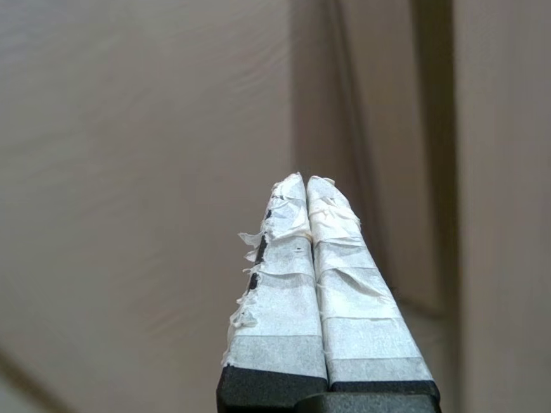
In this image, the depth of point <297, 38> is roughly 24.9 inches.
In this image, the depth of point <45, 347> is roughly 21.1 inches.
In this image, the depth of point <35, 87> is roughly 17.1 inches.
